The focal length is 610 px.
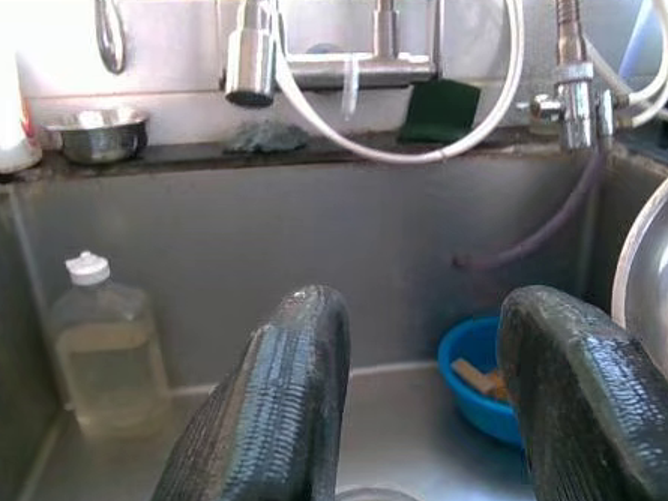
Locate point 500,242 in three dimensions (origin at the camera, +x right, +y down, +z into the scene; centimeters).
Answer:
(16.2, -0.8, 56.5)

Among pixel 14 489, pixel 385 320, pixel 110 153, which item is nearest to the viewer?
pixel 14 489

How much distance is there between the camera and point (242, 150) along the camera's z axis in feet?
1.732

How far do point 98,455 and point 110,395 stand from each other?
51 millimetres

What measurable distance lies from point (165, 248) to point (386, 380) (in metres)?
0.247

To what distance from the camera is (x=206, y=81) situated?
1.820 ft

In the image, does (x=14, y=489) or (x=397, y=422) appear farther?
(x=397, y=422)

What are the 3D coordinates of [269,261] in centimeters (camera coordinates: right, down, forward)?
(-5.8, 1.0, 54.6)

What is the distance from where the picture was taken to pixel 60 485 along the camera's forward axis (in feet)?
1.572

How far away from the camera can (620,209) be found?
1.671 ft

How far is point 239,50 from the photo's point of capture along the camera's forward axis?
30.0 cm

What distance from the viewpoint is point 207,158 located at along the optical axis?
1.701 ft

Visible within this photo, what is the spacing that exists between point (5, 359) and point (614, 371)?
1.607ft

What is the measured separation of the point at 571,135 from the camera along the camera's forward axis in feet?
1.182

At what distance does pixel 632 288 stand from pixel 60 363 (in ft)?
1.451

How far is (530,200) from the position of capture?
1.811ft

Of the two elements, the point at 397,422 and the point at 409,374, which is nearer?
the point at 397,422

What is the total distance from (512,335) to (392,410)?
482mm

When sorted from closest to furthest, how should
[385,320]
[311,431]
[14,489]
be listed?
[311,431] → [14,489] → [385,320]

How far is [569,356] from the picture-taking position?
0.227 feet

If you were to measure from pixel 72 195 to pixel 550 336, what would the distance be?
0.497m

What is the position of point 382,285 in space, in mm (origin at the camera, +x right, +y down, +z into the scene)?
(47, 34, 569)

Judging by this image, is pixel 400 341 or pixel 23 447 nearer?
pixel 23 447
